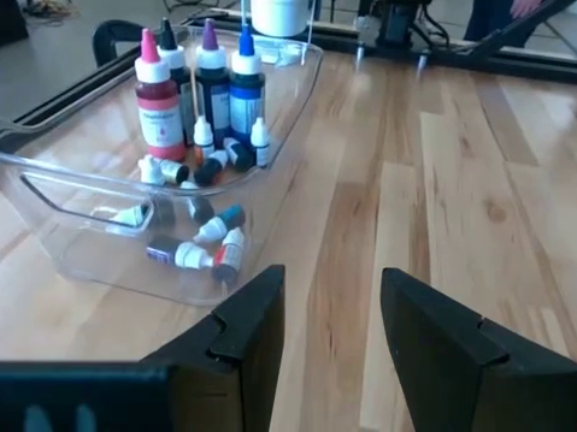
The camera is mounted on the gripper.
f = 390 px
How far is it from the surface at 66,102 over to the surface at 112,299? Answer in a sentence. The distance of the surface at 66,102 from the surface at 112,299 is about 30.8 cm.
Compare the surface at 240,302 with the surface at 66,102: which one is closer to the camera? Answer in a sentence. Checking the surface at 240,302 against the surface at 66,102, the one with less depth is the surface at 240,302.
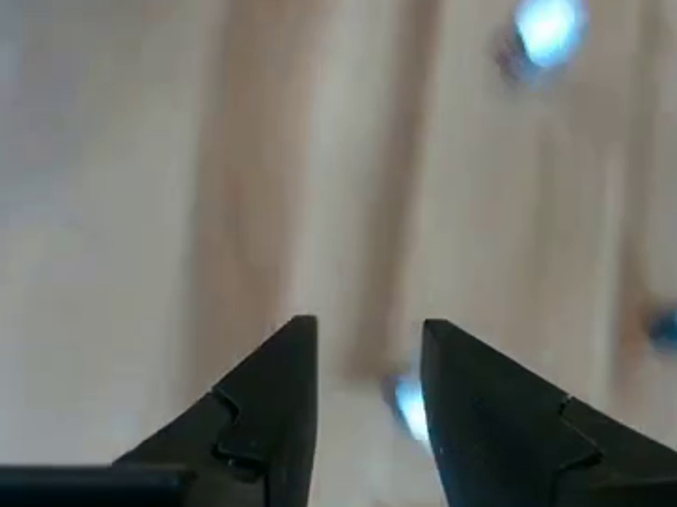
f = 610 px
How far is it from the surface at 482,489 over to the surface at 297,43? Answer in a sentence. The distance of the surface at 482,489 from the surface at 297,43 is about 20.0 cm.
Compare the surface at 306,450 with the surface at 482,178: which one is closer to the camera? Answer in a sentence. Checking the surface at 306,450 against the surface at 482,178, the one with less depth is the surface at 306,450.
